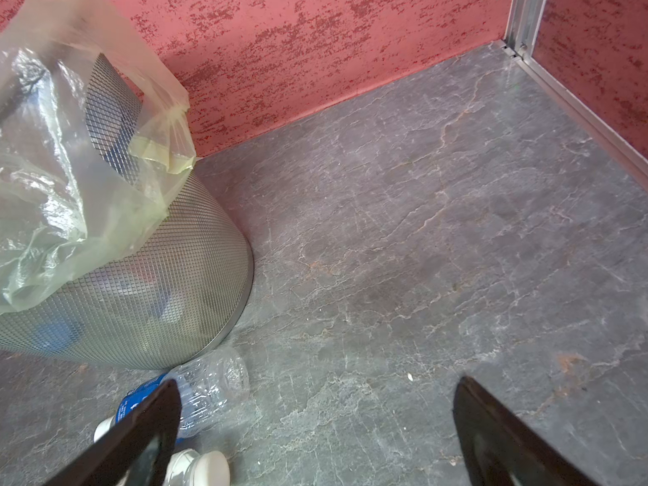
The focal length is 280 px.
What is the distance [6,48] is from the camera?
0.12 m

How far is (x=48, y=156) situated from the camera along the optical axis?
13.6 cm

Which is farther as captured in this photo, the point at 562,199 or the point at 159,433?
the point at 562,199

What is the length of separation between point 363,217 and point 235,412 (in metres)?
0.26

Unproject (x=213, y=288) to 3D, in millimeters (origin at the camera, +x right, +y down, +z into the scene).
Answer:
(-126, 48, 318)

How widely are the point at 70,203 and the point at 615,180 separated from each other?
47.1 centimetres

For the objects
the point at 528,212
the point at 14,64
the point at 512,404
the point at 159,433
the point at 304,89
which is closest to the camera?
the point at 159,433

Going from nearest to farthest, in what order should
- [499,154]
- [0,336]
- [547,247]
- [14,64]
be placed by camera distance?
[14,64]
[0,336]
[547,247]
[499,154]

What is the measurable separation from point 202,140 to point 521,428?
621mm

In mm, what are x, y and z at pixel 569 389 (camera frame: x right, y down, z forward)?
(198, 111, 242)

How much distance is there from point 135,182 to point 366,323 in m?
0.25

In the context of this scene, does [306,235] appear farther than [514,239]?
Yes

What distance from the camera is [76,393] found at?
1.244 ft

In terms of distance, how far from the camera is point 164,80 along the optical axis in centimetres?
24.1

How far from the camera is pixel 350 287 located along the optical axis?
339 millimetres

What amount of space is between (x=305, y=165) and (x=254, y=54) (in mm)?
190

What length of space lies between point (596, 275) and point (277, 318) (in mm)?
322

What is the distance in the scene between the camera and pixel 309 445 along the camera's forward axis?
27.4cm

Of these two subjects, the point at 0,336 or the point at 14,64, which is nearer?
the point at 14,64

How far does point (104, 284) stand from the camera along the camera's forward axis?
224 millimetres

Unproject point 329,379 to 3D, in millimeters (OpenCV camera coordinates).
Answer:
(4, 131, 297)

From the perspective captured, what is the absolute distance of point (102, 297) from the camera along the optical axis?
22.7cm

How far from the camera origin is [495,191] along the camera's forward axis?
1.122 ft
